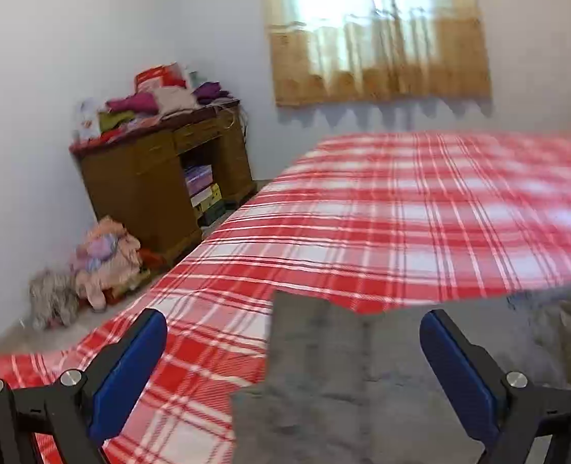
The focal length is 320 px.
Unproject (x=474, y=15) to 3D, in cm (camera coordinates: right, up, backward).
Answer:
(118.9, 134.9, -135.9)

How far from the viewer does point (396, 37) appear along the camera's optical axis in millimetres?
1630

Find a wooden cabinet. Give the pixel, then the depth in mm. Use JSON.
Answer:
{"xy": [167, 175], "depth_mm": 1611}

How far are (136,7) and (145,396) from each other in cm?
261.1

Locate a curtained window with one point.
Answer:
(366, 1)

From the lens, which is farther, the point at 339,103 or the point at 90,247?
the point at 339,103

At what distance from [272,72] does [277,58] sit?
106mm

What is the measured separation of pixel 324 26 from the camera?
1.757 meters

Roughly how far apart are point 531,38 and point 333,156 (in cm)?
178.3

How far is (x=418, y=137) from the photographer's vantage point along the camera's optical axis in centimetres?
110.3

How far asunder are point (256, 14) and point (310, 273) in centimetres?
221.7

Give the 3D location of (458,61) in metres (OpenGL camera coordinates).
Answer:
(1.089, 1.065, -1.553)

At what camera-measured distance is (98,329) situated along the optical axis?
376mm

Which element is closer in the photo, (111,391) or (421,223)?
(111,391)

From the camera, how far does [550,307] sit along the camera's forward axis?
0.770 feet

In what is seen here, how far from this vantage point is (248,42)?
201.7cm

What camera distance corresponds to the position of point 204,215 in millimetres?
2041

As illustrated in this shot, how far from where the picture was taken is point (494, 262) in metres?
0.365

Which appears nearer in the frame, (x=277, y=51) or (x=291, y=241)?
(x=291, y=241)
